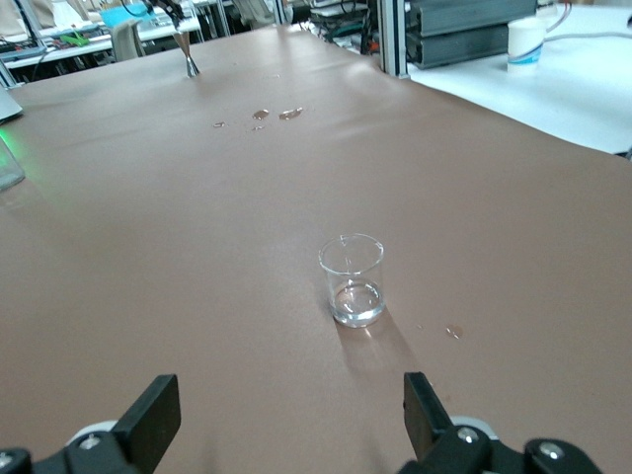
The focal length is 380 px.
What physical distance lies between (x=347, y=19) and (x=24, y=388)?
144.6 cm

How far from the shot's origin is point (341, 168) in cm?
52.1

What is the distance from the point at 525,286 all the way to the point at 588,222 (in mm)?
112

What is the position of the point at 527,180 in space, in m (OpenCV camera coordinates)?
(0.234, -0.065, 0.424)

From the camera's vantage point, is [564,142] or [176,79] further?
[176,79]

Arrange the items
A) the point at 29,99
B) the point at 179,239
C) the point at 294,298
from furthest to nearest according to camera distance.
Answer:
the point at 29,99 → the point at 179,239 → the point at 294,298

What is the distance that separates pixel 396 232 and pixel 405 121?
29.1cm

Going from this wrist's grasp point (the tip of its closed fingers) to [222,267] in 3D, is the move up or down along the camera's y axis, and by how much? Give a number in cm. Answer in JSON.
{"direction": "up", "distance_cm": 3.1}

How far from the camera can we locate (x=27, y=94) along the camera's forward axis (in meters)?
1.399

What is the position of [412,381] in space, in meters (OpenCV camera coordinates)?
(0.034, 0.052, 0.138)

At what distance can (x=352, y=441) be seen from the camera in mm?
232

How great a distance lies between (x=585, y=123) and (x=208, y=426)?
23.58 inches

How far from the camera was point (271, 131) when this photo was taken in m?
0.674

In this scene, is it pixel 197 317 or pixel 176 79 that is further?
pixel 176 79

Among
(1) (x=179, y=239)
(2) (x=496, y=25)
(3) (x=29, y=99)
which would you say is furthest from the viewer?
(3) (x=29, y=99)

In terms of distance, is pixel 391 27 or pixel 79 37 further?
pixel 79 37

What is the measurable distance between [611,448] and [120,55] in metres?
2.426

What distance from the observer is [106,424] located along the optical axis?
26.0 cm

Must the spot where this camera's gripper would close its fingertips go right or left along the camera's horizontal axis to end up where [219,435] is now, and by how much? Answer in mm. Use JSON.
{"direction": "left", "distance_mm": 54}

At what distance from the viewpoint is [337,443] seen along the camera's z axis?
0.762 ft

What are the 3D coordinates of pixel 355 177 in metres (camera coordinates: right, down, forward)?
(0.047, -0.079, 0.494)

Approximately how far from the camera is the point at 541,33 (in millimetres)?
685

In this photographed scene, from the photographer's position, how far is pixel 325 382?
268mm

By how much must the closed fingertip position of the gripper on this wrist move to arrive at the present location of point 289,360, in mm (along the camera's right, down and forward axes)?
(-11, 32, 123)

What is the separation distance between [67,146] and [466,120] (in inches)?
31.21

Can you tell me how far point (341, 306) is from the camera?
0.295 metres

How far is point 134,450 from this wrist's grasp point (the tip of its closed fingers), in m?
0.067
